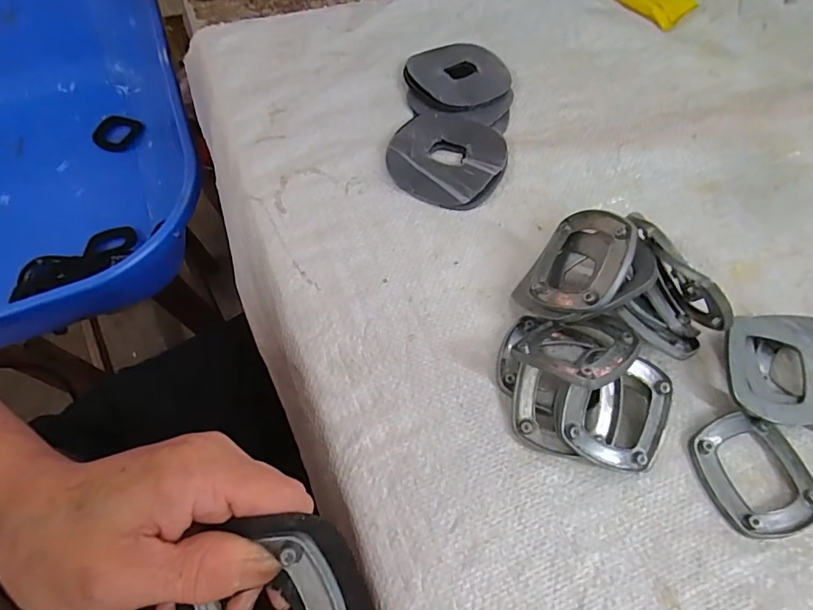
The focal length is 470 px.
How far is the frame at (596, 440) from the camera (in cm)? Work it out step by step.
Edges: (556, 410), (669, 410)
Actual size ≈ 6.1 cm
Apparent size = 669 - 556 = 113 px
Distance = focal length × actual size / apparent size = 470 × 6.1 / 113 = 25.4 cm
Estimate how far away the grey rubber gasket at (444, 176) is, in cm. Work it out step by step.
Edges: (385, 160), (507, 160)
Actual size ≈ 9.1 cm
Apparent size = 507 - 385 = 122 px
Distance = focal length × actual size / apparent size = 470 × 9.1 / 122 = 35.1 cm
